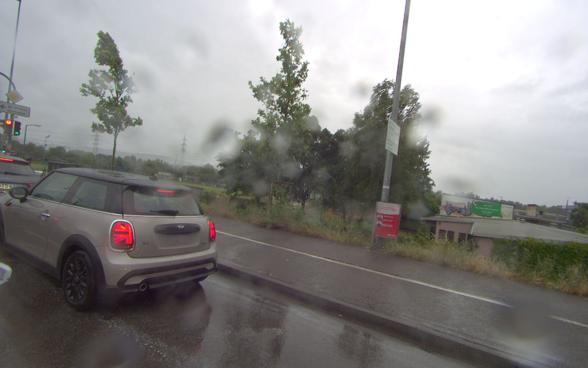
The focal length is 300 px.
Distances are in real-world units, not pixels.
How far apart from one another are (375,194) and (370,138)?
19.2ft

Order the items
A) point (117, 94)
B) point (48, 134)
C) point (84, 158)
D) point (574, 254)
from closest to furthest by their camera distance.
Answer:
point (574, 254) → point (117, 94) → point (48, 134) → point (84, 158)

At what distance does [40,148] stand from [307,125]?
1889 centimetres

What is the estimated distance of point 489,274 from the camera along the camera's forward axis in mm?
6708

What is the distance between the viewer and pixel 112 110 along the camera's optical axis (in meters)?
16.6

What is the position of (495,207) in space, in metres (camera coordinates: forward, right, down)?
(47.83, 31.76, 2.27)

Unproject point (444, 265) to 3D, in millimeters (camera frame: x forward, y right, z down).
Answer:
(7232, 3566, 1688)

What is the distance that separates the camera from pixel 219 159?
45047 mm

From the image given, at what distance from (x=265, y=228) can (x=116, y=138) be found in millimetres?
12748

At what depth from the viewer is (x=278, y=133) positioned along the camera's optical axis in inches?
440

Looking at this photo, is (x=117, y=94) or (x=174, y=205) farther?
(x=117, y=94)

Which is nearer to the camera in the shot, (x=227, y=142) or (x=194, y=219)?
(x=194, y=219)

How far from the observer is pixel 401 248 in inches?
301

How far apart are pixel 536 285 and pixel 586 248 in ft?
39.3

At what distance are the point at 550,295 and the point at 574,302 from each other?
359mm

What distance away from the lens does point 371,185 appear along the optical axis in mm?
34867

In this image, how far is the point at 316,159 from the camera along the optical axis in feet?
129

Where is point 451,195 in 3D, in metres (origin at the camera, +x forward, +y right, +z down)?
(51.15, 26.49, 0.50)

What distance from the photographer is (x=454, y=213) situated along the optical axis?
50.8 m

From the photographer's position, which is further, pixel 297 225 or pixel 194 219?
pixel 297 225

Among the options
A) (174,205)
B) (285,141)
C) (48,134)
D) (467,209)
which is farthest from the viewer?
(467,209)

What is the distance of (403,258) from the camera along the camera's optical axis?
738 centimetres

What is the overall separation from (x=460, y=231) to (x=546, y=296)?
105 feet
